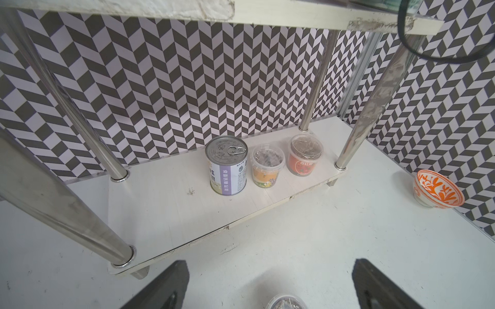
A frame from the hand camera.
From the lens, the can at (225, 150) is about 30.8 centimetres away.
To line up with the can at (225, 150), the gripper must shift left.
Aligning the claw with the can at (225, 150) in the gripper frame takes 6.4 centimetres left and 3.0 centimetres down.
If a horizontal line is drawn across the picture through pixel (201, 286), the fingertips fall above it.
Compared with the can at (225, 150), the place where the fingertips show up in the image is lower.
